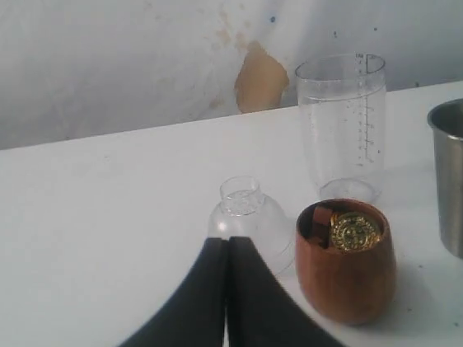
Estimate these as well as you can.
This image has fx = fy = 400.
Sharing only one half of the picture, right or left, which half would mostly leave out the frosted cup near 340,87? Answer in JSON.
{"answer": "left"}
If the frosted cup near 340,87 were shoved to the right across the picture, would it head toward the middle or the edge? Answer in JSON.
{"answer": "the edge"}
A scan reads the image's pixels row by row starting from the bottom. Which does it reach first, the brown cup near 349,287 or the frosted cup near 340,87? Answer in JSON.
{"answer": "the brown cup"}
